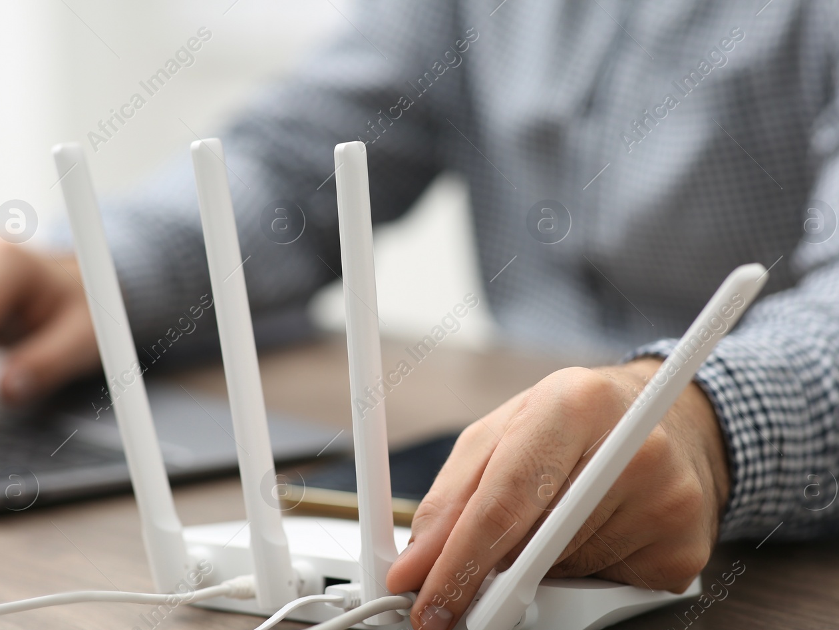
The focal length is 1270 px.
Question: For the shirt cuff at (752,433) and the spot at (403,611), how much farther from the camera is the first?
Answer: about 6.9 centimetres

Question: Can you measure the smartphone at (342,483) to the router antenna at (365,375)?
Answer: about 16.5 centimetres

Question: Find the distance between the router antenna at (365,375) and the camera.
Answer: about 42.3 centimetres

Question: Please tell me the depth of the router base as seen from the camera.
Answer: about 46.1 centimetres

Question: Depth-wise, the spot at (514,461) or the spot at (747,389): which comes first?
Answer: the spot at (514,461)

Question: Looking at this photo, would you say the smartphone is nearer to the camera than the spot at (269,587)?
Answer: no

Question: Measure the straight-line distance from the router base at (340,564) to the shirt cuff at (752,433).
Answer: about 17.4 centimetres

